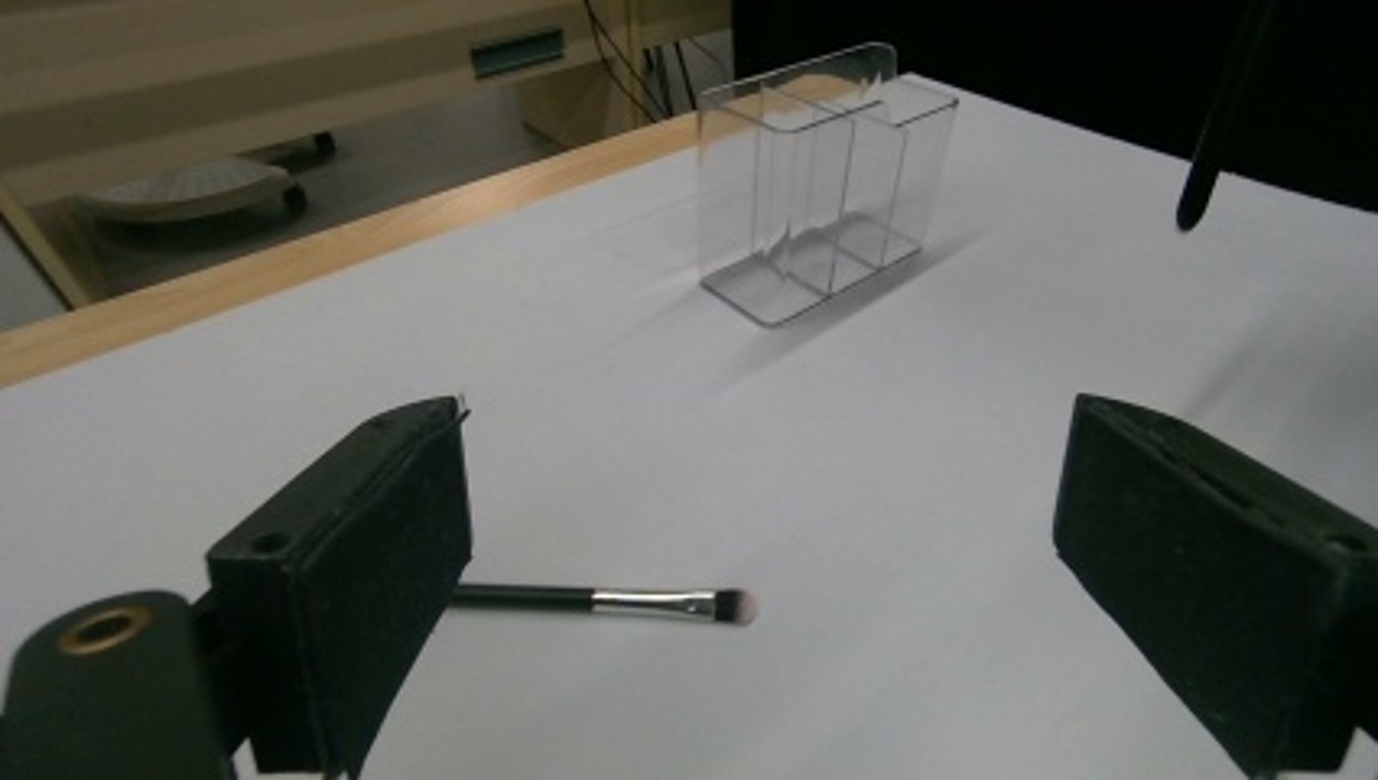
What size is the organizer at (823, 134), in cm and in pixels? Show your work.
True size ≈ 12.4 cm
Edge pixels: (828, 56), (828, 297)
Apparent size = 297 - 56 = 241 px
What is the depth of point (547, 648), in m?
0.23
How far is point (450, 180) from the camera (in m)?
1.84
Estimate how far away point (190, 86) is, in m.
1.16
